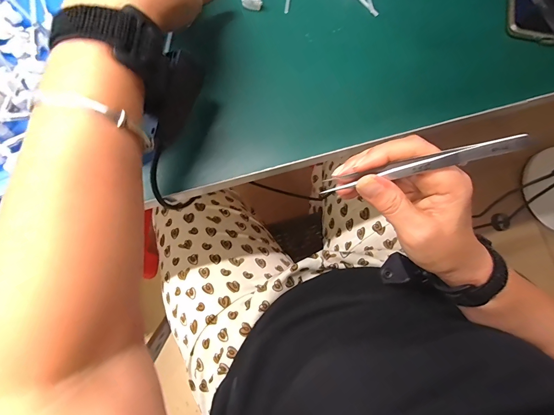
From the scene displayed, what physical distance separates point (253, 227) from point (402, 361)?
33.6 cm

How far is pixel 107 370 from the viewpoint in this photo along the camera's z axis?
0.155m

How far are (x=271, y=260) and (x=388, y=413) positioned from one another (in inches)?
12.12

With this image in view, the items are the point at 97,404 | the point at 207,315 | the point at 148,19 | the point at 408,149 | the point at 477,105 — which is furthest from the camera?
the point at 207,315

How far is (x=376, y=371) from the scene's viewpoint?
0.243m

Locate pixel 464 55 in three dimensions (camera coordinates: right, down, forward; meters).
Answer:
(0.201, -0.163, 0.333)

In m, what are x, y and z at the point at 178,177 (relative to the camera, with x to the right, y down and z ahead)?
(-0.092, -0.028, 0.291)

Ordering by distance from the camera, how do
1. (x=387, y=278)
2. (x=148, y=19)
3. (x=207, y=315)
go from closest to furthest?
1. (x=148, y=19)
2. (x=387, y=278)
3. (x=207, y=315)

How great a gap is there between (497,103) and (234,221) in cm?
39.2

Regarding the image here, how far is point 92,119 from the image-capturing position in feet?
0.537

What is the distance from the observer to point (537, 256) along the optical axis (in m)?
1.014

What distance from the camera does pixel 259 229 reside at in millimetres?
547

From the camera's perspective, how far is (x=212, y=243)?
0.494m

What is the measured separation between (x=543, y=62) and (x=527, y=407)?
1.042ft

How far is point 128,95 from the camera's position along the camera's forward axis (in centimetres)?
18.0

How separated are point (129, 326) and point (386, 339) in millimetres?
208

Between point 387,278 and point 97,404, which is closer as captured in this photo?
point 97,404

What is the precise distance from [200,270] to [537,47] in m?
0.485

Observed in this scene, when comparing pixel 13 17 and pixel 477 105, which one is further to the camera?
pixel 477 105

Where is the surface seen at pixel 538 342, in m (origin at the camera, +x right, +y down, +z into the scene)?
(0.238, 0.123, 0.281)

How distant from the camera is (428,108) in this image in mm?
367

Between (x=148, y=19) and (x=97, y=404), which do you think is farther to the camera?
(x=148, y=19)

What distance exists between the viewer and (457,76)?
1.131 feet
